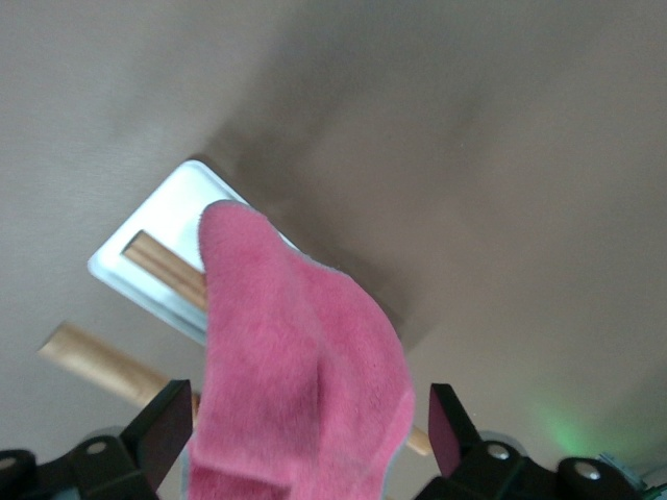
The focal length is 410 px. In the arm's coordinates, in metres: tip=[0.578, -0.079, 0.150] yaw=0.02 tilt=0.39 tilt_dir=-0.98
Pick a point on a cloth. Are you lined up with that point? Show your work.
Cloth: pixel (297, 355)
Spot straight below the gripper: (298, 349)
Offset right in the picture ≈ -0.001 m
Offset up in the picture ≈ -0.003 m
Picture right, in the arm's axes = (cos(yaw), sin(yaw)) = (cos(0.02), sin(0.02)) = (1.000, 0.020)
Picture up, in the arm's axes = (-sin(yaw), cos(yaw)) = (-0.020, 1.000)
Move = offset right × picture right + offset up × picture up = -0.001 × (1.000, 0.020) + (-0.003) × (-0.020, 1.000) = (-0.001, -0.003) m
Target = tip + move = (0.578, -0.079) + (-0.001, -0.003) = (0.577, -0.082) m
Length of the move = √((-0.001)² + (-0.003)²) = 0.003 m
Lined up (within 0.02 m)? 0.003 < 0.02, so yes
